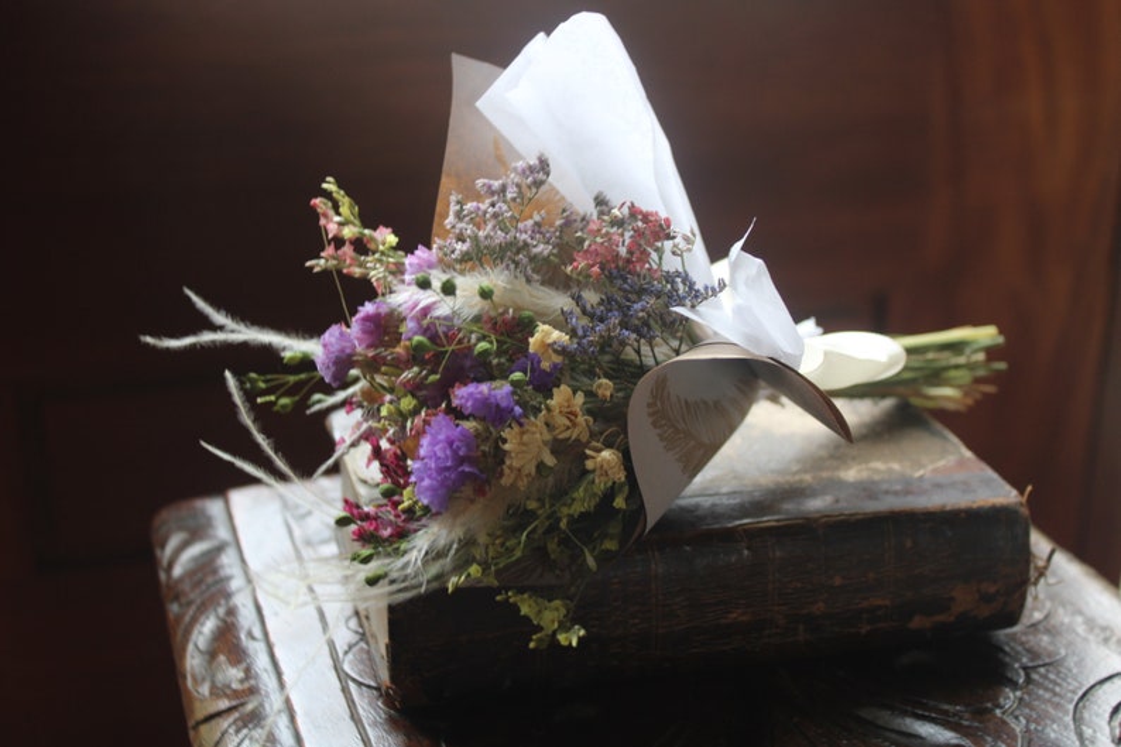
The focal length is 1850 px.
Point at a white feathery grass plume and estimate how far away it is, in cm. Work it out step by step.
Location: (233, 333)
Endpoints: (141, 335), (318, 342)
Size in pixels = √((318 - 141)² + (342 - 335)²) = 177 px
Real size ≈ 6.8 cm
Distance from the camera = focal length × real size / size in pixels = 1850 × 6.8 / 177 = 71.1 cm
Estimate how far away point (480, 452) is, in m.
0.652
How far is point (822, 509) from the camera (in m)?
0.710
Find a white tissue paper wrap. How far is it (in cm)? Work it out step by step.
Location: (641, 170)
Endpoints: (540, 34), (849, 437)
Size in pixels = √((849 - 540)² + (437 - 34)²) = 508 px
Real size ≈ 19.2 cm
Distance from the camera = focal length × real size / size in pixels = 1850 × 19.2 / 508 = 69.9 cm
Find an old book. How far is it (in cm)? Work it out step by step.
Location: (756, 565)
Endpoints: (377, 661), (1021, 497)
Size in pixels = √((1021 - 377)² + (661 - 497)²) = 665 px
Real size ≈ 25.4 cm
Distance from the camera = focal length × real size / size in pixels = 1850 × 25.4 / 665 = 70.7 cm
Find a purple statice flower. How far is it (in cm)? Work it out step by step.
Location: (444, 462)
Endpoints: (434, 510), (452, 420)
Size in pixels = √((452 - 434)² + (510 - 420)²) = 92 px
Real size ≈ 3.2 cm
Distance from the camera = focal length × real size / size in pixels = 1850 × 3.2 / 92 = 64.3 cm
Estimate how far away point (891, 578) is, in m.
0.711
